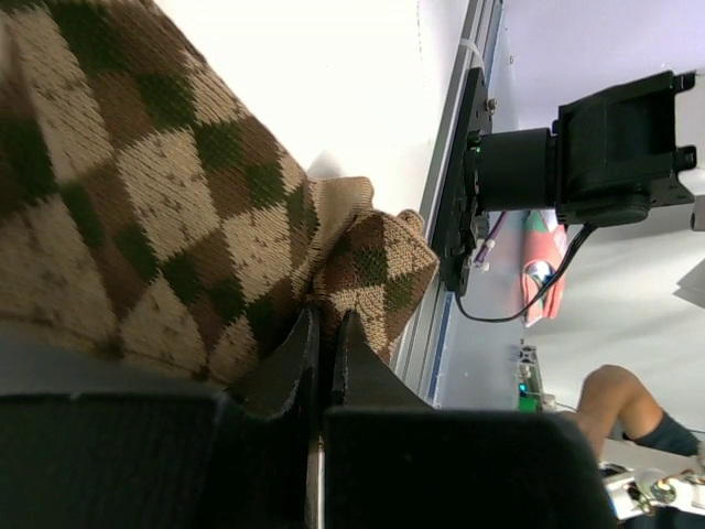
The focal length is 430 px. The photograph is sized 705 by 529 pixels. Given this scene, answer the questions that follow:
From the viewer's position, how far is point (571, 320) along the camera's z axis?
112.9cm

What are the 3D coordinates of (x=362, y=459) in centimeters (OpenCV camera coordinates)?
(0.1, 1.4, 3.1)

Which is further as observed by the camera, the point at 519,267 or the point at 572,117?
the point at 519,267

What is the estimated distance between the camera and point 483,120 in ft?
1.235

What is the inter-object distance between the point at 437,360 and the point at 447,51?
230 millimetres

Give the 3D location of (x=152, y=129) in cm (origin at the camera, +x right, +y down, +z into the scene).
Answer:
(-4.3, -3.0, 9.2)

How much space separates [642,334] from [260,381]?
1.258 meters

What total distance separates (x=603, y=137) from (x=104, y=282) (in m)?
0.298

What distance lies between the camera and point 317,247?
0.148 meters

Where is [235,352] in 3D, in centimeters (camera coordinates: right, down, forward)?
(-3.2, 2.3, 11.8)

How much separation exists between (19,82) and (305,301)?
9.2cm

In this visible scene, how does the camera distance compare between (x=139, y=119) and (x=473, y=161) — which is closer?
(x=139, y=119)

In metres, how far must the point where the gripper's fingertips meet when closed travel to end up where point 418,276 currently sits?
0.033

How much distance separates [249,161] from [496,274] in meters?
0.438

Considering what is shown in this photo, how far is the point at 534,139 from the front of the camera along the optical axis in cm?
31.5

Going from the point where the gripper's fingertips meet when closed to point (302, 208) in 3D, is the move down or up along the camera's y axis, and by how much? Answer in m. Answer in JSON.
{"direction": "up", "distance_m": 0.036}

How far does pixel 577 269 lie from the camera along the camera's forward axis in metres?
1.033

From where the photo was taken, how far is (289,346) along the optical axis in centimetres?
10.7

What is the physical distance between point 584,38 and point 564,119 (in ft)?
0.999

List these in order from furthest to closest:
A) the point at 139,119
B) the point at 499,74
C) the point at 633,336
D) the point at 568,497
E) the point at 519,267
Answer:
the point at 633,336 > the point at 519,267 > the point at 499,74 > the point at 139,119 > the point at 568,497

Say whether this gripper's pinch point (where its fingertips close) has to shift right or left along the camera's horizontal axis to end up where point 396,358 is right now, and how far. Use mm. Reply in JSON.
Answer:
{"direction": "right", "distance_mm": 32}

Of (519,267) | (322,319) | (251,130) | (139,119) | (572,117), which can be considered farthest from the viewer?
(519,267)

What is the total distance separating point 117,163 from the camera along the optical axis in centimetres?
8.7

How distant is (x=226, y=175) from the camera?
0.109 meters

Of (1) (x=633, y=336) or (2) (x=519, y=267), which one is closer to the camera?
(2) (x=519, y=267)

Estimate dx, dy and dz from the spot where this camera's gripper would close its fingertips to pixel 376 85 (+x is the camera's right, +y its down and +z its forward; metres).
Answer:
(0.018, -0.108, 0.063)

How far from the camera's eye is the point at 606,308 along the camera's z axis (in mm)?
1071
